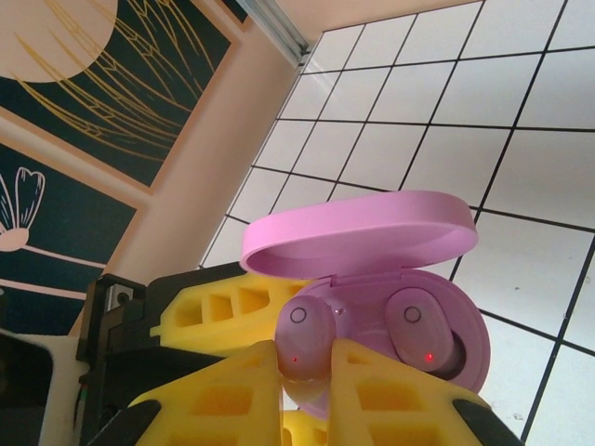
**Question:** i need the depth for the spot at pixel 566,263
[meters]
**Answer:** Seen from the camera, the spot at pixel 566,263 lies at a depth of 0.316 m.

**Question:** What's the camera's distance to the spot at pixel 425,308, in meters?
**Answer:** The distance between the lens and the spot at pixel 425,308 is 0.095 m.

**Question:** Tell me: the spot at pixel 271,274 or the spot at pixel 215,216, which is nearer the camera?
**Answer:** Between the spot at pixel 271,274 and the spot at pixel 215,216, the lens is nearest to the spot at pixel 271,274.

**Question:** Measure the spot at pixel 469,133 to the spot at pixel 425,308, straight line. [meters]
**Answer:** Going straight from the spot at pixel 469,133 to the spot at pixel 425,308 covers 0.392 m.

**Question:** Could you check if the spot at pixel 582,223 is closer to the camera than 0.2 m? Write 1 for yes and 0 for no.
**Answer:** 0

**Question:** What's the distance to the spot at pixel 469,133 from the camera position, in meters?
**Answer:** The range from the camera to the spot at pixel 469,133 is 0.425 m.

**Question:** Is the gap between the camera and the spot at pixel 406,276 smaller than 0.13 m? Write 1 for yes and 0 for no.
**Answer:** 1

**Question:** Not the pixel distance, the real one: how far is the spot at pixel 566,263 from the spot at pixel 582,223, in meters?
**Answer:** The distance of the spot at pixel 566,263 from the spot at pixel 582,223 is about 0.039 m.

